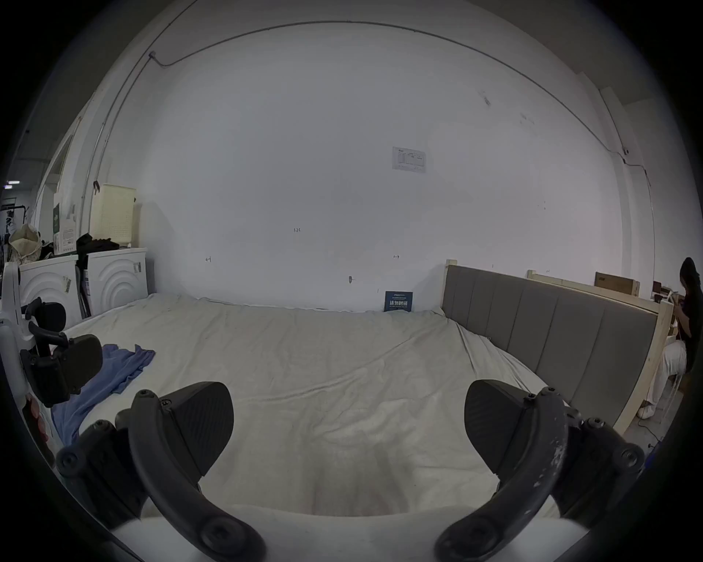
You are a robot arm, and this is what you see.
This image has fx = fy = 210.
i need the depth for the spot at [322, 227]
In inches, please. approx. 47.0 in
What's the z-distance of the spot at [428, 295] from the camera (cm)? approx. 127.8 cm
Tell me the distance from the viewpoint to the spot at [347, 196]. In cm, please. approx. 117.2 cm
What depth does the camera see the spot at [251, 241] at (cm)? approx. 118.9 cm
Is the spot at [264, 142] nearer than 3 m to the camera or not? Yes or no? yes
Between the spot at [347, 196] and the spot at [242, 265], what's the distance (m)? approx. 0.782 m
